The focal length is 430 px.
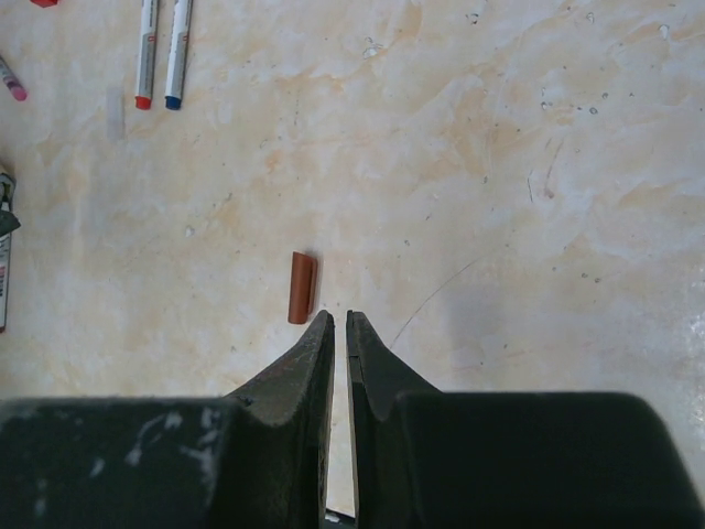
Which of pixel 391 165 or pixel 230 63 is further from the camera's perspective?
pixel 230 63

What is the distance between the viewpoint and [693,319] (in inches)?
6.84

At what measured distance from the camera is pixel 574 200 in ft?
0.638

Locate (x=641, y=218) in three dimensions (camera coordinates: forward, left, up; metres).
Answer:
(0.182, -0.124, 0.021)

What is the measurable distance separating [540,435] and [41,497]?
0.118ft

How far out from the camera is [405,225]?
9.12 inches

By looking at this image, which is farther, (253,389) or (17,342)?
(17,342)

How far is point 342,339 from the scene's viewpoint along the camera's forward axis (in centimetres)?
24.8

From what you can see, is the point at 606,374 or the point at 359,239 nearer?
the point at 606,374

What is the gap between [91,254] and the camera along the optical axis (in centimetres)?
35.9

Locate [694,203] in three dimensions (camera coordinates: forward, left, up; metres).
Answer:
(0.174, -0.140, 0.026)

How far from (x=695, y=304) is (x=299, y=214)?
0.200 metres

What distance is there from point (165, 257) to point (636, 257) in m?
0.292

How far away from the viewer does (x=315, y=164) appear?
25.8 centimetres

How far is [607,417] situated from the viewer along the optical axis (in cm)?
3.4

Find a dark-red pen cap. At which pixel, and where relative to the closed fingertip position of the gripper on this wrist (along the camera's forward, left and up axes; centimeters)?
[302,287], offset (10.3, 2.5, 0.9)

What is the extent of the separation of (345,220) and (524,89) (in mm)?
113

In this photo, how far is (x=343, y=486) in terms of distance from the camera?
247 millimetres
